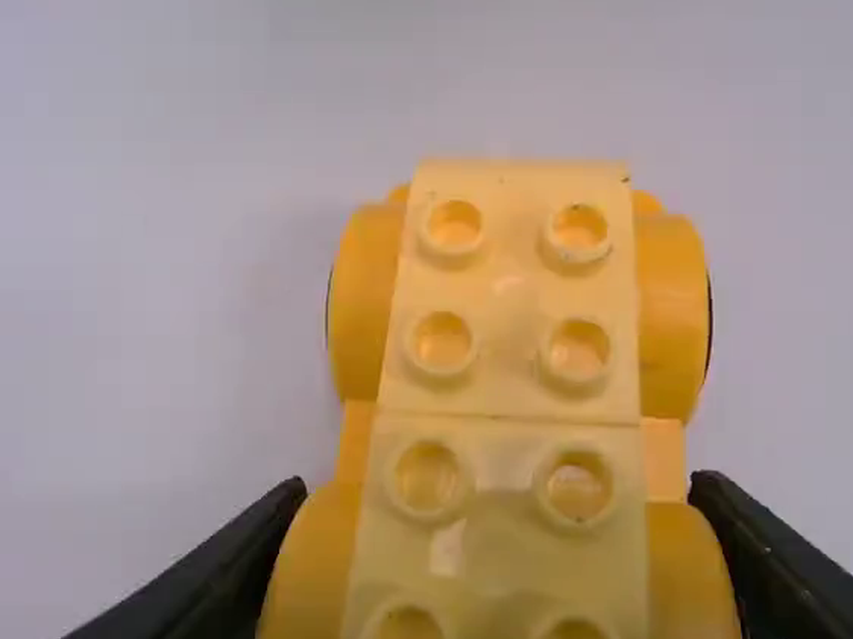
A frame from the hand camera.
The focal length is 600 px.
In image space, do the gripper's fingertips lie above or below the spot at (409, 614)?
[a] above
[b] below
a
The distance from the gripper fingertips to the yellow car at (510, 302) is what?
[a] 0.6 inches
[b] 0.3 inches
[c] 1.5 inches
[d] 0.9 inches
c
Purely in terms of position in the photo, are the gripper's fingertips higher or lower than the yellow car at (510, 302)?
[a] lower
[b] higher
a
